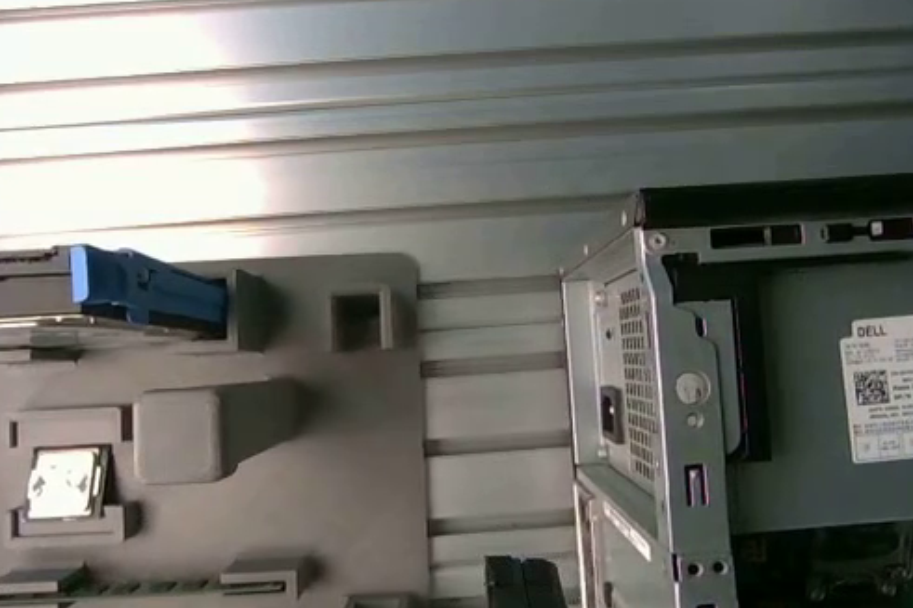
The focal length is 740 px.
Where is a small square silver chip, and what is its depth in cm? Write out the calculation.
Position in the image: (67, 486)
Edge pixels: (28, 484), (101, 484)
Apparent span = 101 - 28 = 73 px
Actual span: about 3.5 cm
Depth = focal length * actual span / apparent span = 740 * 3.5 / 73 = 35.5 cm
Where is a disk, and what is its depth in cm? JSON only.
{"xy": [151, 290], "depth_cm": 25.3}
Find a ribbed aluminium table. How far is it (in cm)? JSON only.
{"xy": [441, 39], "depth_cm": 38.5}
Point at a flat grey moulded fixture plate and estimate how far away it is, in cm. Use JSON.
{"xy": [346, 411], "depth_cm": 36.7}
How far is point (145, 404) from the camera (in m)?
0.23
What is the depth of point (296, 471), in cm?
36.4
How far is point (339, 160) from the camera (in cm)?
38.1
